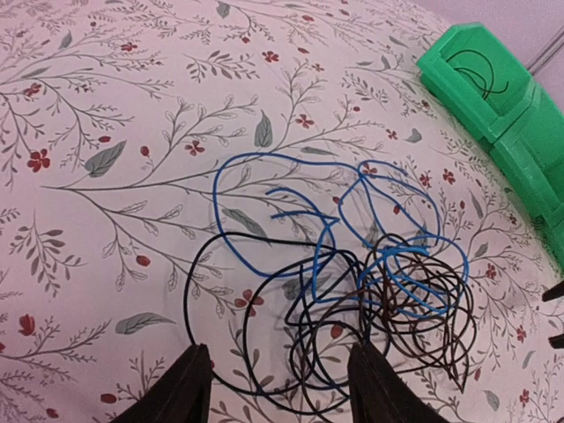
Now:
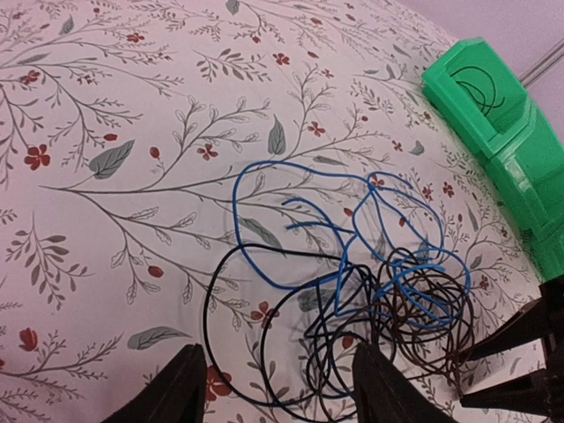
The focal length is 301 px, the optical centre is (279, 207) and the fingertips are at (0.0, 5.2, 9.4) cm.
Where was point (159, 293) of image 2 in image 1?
[146, 281]
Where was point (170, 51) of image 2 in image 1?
[161, 57]
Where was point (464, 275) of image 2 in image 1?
[463, 264]
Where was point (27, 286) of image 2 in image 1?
[27, 276]
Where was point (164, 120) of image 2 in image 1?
[154, 121]
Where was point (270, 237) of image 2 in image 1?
[254, 226]
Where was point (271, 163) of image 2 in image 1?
[258, 155]
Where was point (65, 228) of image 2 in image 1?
[62, 223]
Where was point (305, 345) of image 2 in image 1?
[290, 333]
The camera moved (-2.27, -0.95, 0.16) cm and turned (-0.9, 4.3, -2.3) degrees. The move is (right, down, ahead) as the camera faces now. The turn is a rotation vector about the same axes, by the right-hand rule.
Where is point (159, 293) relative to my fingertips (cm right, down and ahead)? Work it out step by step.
Same point in image 1: (146, 281)
Lens distortion: too large to triangulate
Depth ≈ 14.0 cm
Right of the camera ≈ -6.0 cm
Down from the camera ≈ 4.4 cm
Offset = (right, down, depth) - fingertips = (-6.0, 4.4, 14.0) - (0.0, 5.2, 9.4) = (-6.0, -0.8, 4.6) cm
If I closed now, would that point be between the fingertips? no
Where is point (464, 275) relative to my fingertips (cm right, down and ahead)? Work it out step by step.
Same point in image 1: (463, 264)
Lens distortion: large, but it mostly cancels out here
Corrected for the turn = (463, 264) rotated by (0.9, -4.3, 2.3) degrees = (431, 263)
Shift in x = 431 - 464 = -33 px
Pixels from centre = 431 - 279 = 152 px
Depth = (focal length * move right - pixels from centre * move ahead) / shift = (301 * (-2.27) - 152 * 0.16) / (-33) = (-683.27 - 24.32) / (-33) = -707.59 / (-33) = 21.4 cm
Right of the camera ≈ 15.4 cm
Down from the camera ≈ 5.7 cm
Offset = (right, down, depth) - fingertips = (15.4, 5.7, 21.4) - (0.0, 5.2, 9.4) = (15.4, 0.5, 12.0) cm
If I closed now, would that point be between the fingertips? no
